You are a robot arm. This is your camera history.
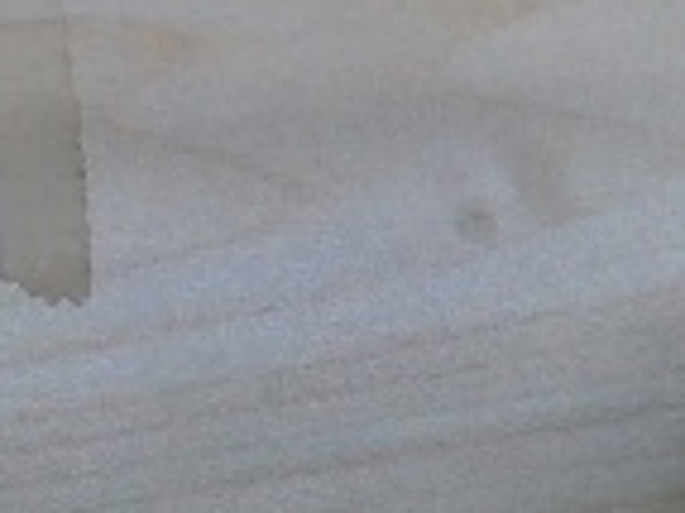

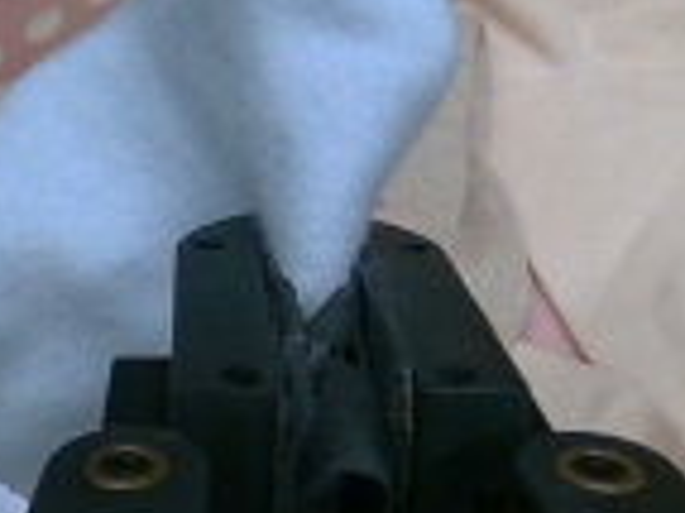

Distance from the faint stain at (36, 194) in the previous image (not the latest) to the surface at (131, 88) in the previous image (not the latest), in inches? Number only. 0.7
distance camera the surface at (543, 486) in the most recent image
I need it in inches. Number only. 2.9
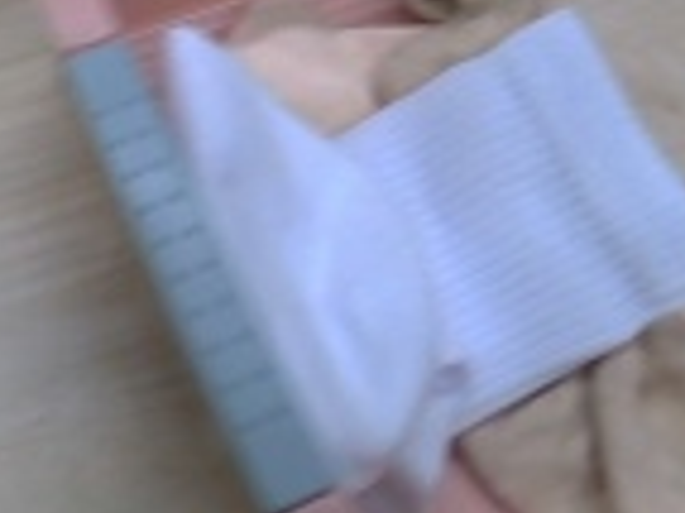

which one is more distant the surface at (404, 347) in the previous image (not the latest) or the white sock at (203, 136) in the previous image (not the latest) white sock at (203, 136) in the previous image (not the latest)
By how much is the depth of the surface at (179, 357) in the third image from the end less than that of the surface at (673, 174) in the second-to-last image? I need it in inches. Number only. 6.6
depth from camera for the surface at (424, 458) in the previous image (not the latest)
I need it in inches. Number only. 3.2
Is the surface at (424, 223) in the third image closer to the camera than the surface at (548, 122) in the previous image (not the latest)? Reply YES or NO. YES
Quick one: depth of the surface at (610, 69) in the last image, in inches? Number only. 9.2
